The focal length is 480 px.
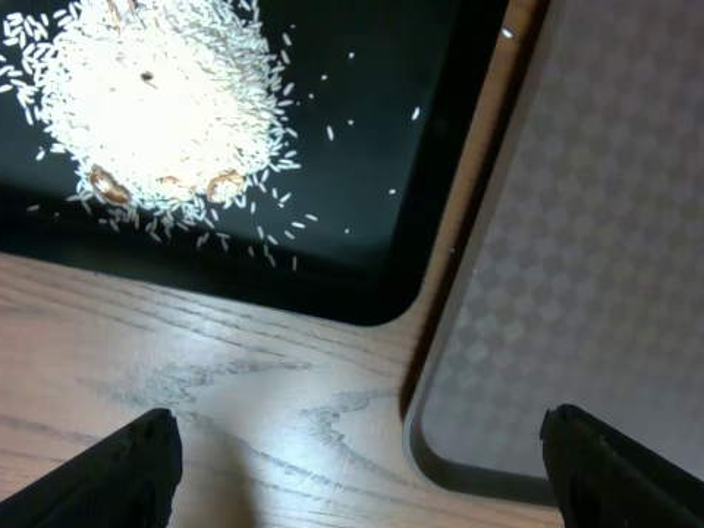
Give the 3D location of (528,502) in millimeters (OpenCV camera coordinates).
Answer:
(115, 155, 305)

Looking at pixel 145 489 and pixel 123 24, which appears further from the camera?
pixel 123 24

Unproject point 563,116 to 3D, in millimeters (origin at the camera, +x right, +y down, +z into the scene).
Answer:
(113, -79, 252)

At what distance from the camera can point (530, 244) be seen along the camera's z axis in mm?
268

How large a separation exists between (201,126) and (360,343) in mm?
143

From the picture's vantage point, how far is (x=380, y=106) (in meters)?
0.239

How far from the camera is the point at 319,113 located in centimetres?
23.6

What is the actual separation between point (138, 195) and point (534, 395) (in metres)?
0.254

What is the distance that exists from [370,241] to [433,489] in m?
0.172

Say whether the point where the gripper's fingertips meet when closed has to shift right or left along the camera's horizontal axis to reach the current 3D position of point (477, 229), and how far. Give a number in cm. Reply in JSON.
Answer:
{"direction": "right", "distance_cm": 6.8}

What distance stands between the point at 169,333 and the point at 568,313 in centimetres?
23.0

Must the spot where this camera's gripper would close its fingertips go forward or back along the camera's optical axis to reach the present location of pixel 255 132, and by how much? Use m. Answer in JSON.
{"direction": "forward", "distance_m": 0.139}

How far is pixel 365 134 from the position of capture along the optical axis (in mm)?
242

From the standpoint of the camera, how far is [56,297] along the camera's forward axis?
24.5cm

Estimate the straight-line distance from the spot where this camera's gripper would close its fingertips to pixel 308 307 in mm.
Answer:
140

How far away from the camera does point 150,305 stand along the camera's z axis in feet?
0.831

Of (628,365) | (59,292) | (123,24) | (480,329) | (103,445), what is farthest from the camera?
(628,365)

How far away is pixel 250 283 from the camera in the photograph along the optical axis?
24.4 centimetres

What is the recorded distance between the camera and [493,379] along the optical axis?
11.32 inches

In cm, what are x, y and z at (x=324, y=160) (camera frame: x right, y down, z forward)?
(-1.4, -5.2, 24.2)

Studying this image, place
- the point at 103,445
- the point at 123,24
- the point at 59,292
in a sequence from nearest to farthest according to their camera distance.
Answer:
1. the point at 103,445
2. the point at 123,24
3. the point at 59,292

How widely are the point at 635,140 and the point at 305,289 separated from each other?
0.200 meters

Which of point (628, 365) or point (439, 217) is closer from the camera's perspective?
point (439, 217)

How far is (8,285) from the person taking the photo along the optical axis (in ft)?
0.790

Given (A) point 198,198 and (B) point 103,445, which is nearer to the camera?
(B) point 103,445

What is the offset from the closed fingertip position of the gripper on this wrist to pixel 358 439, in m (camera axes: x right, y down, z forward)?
(0.004, 0.073, 0.196)

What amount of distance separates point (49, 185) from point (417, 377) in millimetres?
219
